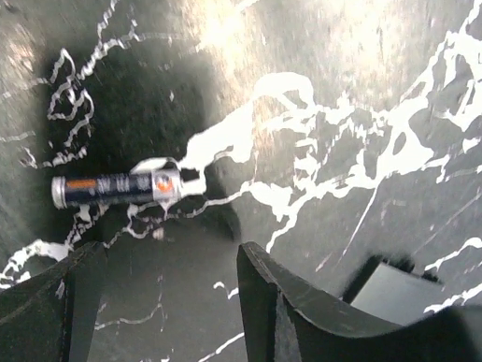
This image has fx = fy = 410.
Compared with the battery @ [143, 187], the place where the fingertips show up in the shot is lower.
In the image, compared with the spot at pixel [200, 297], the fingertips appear higher.
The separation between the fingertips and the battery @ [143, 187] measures 0.027 m.
